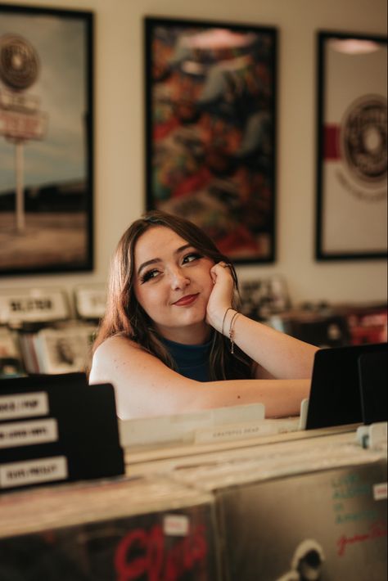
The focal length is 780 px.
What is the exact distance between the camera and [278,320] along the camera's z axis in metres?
3.82

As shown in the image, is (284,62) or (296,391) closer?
(296,391)

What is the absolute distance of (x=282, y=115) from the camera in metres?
4.29

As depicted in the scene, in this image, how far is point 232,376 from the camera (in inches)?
82.4

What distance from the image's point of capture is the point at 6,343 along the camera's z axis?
135 inches

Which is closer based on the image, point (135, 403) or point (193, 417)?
point (193, 417)

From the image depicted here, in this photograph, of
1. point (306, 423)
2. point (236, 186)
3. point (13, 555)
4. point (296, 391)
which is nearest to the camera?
point (13, 555)

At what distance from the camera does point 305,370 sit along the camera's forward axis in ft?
6.03

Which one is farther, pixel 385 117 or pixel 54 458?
pixel 385 117

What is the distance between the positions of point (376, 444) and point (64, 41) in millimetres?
3108

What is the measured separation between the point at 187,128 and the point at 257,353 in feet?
7.91

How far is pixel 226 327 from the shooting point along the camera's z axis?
1.89 m

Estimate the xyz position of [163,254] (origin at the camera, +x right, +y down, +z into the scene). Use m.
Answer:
(-0.08, -0.09, 1.93)

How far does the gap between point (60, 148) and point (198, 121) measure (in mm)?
760

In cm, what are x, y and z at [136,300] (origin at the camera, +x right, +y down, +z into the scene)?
(-15, 3, 198)

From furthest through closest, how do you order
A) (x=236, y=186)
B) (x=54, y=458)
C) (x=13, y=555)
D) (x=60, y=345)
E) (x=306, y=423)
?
(x=236, y=186), (x=60, y=345), (x=306, y=423), (x=54, y=458), (x=13, y=555)

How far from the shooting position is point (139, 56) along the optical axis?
3.89m

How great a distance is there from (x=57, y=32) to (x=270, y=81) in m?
1.18

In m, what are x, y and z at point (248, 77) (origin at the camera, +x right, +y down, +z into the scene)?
(0.29, -1.13, 4.16)

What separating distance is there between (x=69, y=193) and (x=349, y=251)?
1.68 meters

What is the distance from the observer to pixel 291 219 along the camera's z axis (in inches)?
172

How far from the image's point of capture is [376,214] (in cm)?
457

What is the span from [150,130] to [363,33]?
144 centimetres
